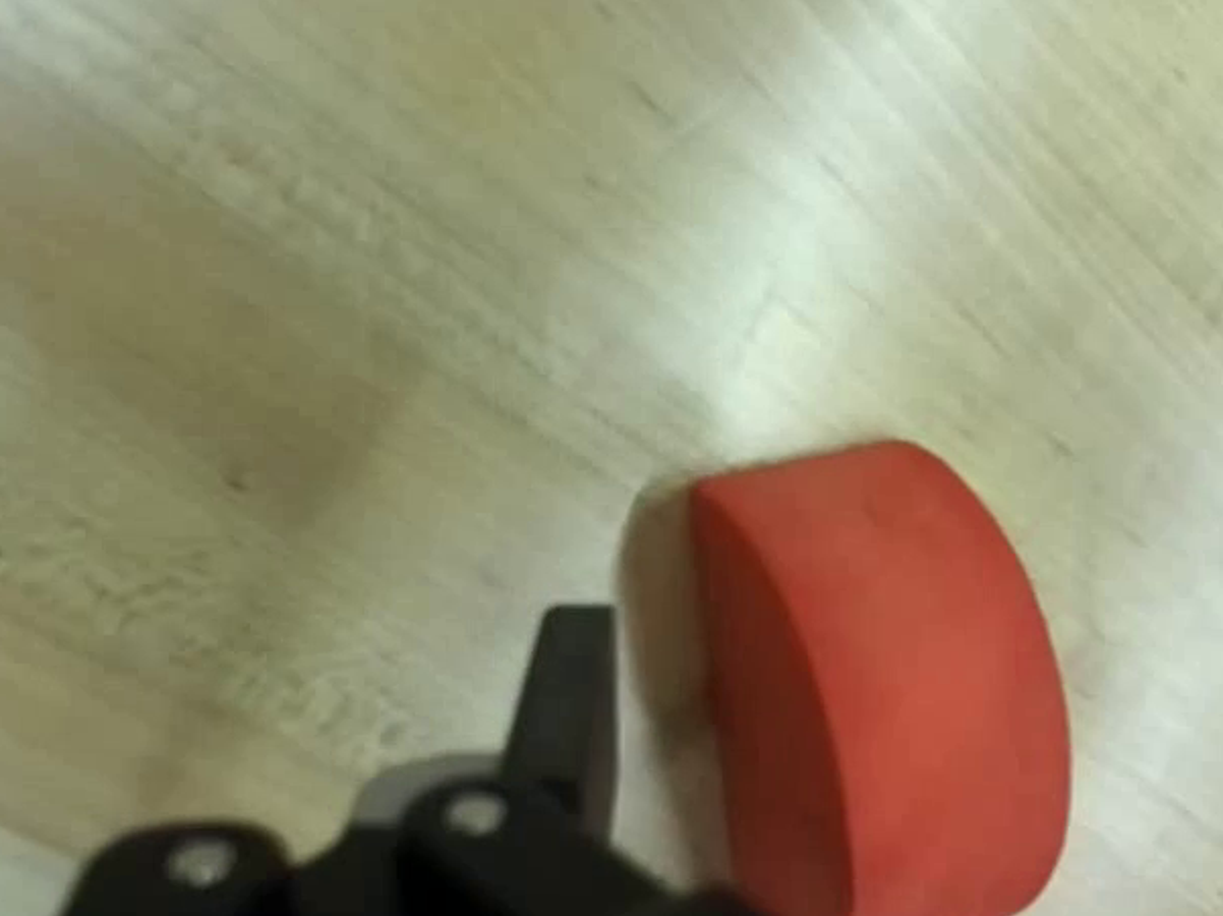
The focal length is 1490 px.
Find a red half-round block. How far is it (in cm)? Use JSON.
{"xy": [886, 680], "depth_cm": 19.9}
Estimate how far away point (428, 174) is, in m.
0.198
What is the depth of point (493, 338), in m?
0.207
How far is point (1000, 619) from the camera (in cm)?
20.7
